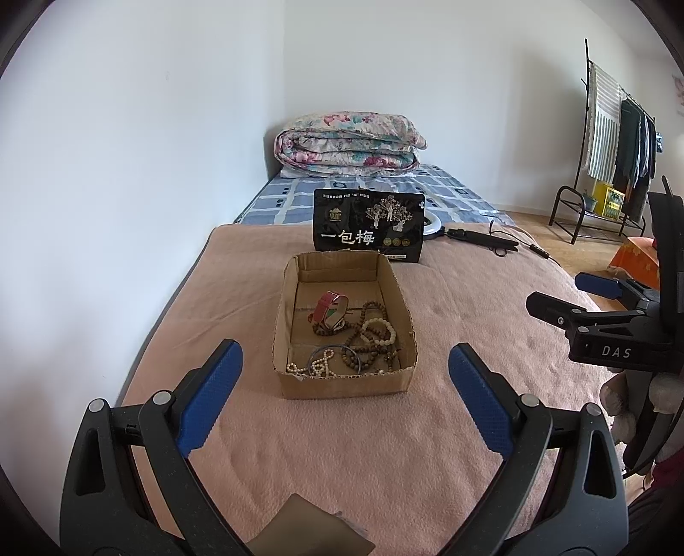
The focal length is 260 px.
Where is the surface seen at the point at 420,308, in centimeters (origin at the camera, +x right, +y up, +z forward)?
(13.5, -6.7, 44.8)

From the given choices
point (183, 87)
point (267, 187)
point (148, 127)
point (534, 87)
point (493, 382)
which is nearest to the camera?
point (493, 382)

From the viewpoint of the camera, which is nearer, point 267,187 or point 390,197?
point 390,197

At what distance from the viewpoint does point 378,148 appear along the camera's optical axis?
118.2 cm

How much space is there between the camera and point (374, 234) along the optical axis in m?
0.56

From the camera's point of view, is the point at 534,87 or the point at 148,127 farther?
the point at 534,87

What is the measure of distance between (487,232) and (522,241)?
123 millimetres

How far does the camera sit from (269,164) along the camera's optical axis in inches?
49.19

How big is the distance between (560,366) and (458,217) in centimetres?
64.4

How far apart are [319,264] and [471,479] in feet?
1.40

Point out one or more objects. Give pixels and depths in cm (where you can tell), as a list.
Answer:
- pink blanket (385, 449): 24.8 cm
- white pearl-like strand (314, 366)
- cream bead bracelet (381, 330)
- thin dark bangle (338, 357)
- red strap (330, 306): 36.8 cm

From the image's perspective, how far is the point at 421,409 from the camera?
0.949 ft

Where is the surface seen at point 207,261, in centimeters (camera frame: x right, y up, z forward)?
(-31.7, 2.1, 56.5)

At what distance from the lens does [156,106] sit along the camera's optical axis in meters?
0.33

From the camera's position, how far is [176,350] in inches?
13.72

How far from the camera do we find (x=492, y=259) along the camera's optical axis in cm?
59.3

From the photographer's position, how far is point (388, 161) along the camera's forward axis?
1.23 meters

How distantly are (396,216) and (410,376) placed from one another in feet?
1.16
